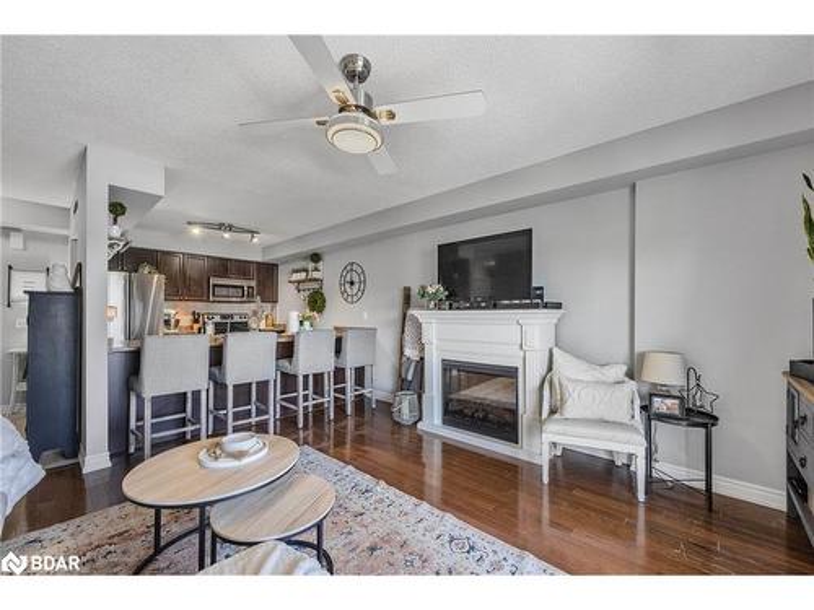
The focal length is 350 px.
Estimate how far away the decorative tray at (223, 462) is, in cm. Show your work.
Edge pixels: (198, 459), (267, 451)
Actual size ≈ 34.2 cm
Apparent size = √((267 - 198)² + (459 - 451)²) = 69 px
Depth = focal length · actual size / apparent size = 350 · 34.2 / 69 = 173.5 cm
